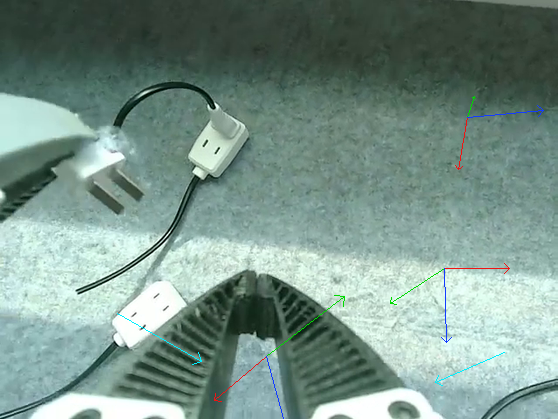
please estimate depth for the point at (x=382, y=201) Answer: 12.8 inches
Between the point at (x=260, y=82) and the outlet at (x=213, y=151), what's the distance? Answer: 3.3 inches
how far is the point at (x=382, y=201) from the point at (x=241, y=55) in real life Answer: 7.3 inches
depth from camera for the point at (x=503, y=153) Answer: 12.9 inches
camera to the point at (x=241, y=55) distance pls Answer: 14.3 inches
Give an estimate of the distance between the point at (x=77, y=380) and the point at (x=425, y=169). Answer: 12.7 inches
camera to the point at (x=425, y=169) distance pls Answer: 12.9 inches
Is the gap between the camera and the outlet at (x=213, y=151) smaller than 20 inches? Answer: Yes
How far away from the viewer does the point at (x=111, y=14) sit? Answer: 14.9 inches
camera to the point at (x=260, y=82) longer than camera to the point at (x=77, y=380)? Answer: Yes
